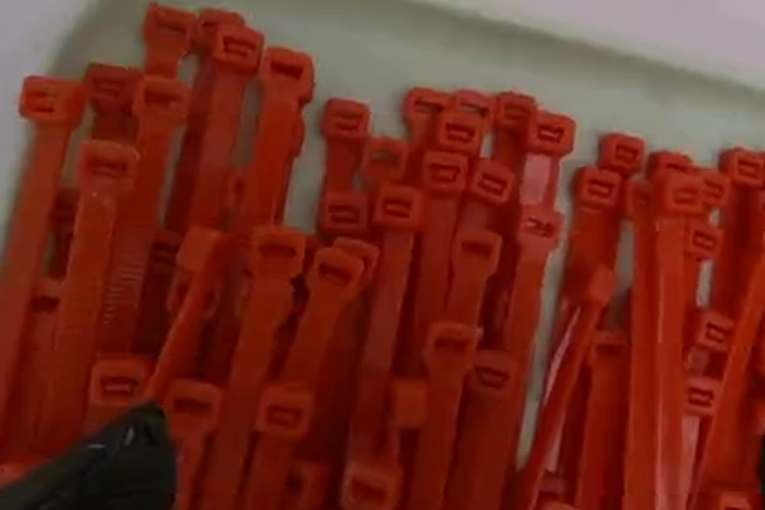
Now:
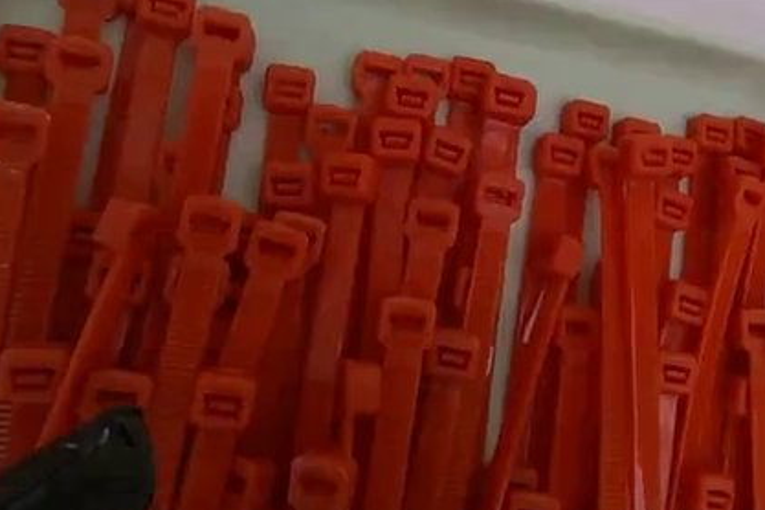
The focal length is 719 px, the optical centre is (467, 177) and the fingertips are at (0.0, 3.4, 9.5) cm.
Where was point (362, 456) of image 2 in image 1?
[407, 465]
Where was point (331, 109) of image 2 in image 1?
[384, 141]
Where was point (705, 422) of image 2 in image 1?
[726, 443]
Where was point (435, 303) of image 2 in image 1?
[477, 327]
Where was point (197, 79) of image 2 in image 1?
[264, 115]
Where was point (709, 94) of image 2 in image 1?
[743, 126]
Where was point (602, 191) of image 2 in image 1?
[635, 223]
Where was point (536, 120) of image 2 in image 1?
[575, 152]
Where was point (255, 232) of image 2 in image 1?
[316, 258]
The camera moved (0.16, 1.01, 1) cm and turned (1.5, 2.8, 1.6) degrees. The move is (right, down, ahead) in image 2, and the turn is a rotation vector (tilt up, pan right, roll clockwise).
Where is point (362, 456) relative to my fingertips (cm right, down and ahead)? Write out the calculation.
In image 1: (407, 465)
Lens distortion: small
Without the rotation = (407, 465) rotated by (-1.5, -2.8, -1.6) degrees = (379, 491)
Parallax in y = 491 - 456 = 35 px
Pixels from centre = 491 - 177 = 314 px
Depth = (focal length * move down - pixels from centre * move ahead) / parallax = (719 * 1.01 - 314 * 1) / 35 = (726.19 - 314) / 35 = 412.19 / 35 = 11.8 cm
Right of the camera = (x - centre x) * depth / focal length = (362 - 467) * 11.8 / 719 = -1.7 cm
Down from the camera = (y - centre y) * depth / focal length = (456 - 177) * 11.8 / 719 = 4.6 cm
Offset = (right, down, depth) - fingertips = (-1.7, 4.6, 11.8) - (0.0, 3.4, 9.5) = (-1.7, 1.2, 2.3) cm
Between the fingers? no
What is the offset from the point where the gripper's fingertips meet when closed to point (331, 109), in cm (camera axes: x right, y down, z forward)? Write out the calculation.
In image 1: (384, 141)
Lens distortion: small
Without the rotation = (384, 141) rotated by (-1.5, -2.8, -1.6) degrees = (348, 163)
Parallax in y = 163 - 109 = 54 px
Pixels from centre = 163 - 177 = -14 px
Depth = (focal length * move down - pixels from centre * move ahead) / parallax = (719 * 1.01 - (-14) * 1) / 54 = (726.19 - (-14)) / 54 = 740.19 / 54 = 13.7 cm
Right of the camera = (x - centre x) * depth / focal length = (331 - 467) * 13.7 / 719 = -2.6 cm
Down from the camera = (y - centre y) * depth / focal length = (109 - 177) * 13.7 / 719 = -1.3 cm
Offset = (right, down, depth) - fingertips = (-2.6, -1.3, 13.7) - (0.0, 3.4, 9.5) = (-2.6, -4.7, 4.2) cm
Between the fingers? no
